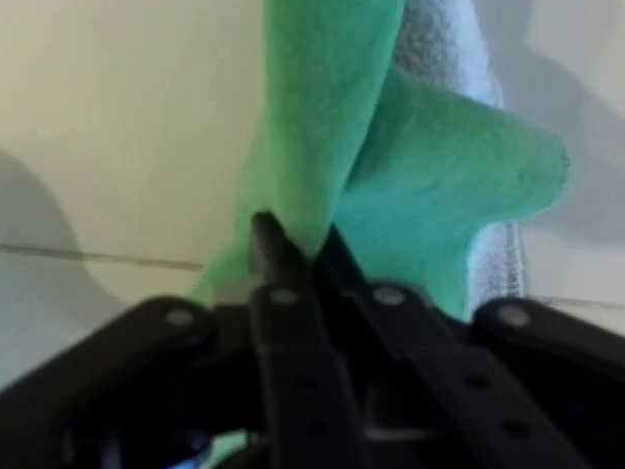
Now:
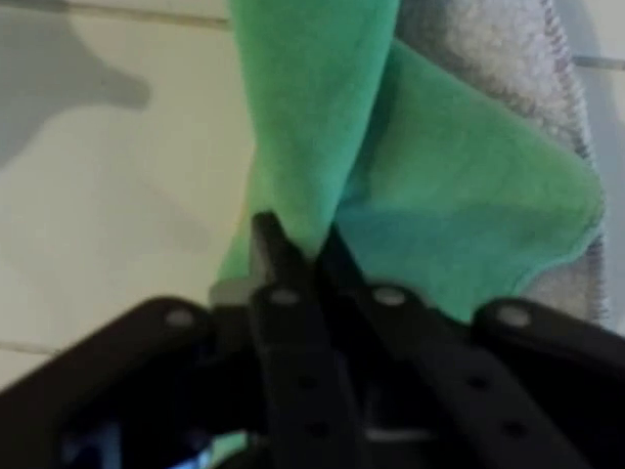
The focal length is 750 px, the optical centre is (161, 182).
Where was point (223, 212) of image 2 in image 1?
hidden
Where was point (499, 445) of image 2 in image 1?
on the gripper
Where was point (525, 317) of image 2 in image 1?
on the gripper
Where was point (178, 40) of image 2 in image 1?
[172, 279]
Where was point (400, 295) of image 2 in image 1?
on the gripper
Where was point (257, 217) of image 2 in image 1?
on the gripper
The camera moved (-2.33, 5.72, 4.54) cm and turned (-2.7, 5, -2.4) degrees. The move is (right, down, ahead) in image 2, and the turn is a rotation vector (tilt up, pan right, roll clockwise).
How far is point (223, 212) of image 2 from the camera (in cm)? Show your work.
Same point in image 1: hidden, so can't triangulate
Estimated depth ≈ 21.7 cm
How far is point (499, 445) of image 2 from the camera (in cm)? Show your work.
Same point in image 1: it moves with the camera, so can't triangulate
Estimated depth ≈ 8.5 cm
